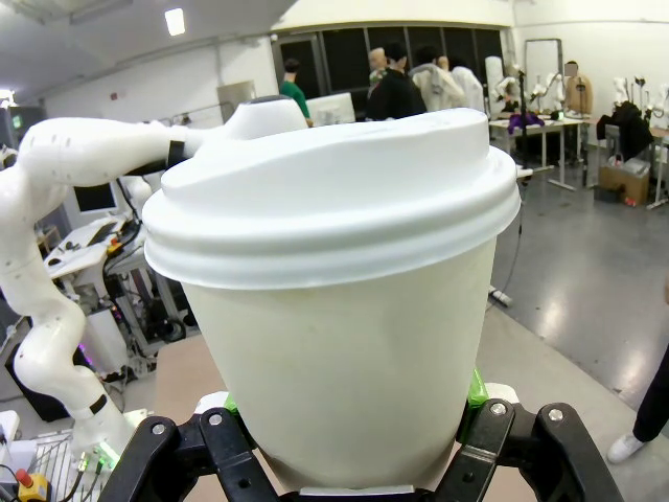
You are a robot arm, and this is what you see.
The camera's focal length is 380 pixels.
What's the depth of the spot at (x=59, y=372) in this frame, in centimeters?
About 59.8 cm.
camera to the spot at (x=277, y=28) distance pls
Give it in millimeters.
About 5225 mm.
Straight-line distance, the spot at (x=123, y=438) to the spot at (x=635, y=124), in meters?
About 4.744 m.
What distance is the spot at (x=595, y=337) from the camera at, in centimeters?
About 186.0 cm.
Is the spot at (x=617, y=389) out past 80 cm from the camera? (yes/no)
Yes.
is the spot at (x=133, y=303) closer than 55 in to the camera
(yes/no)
No.
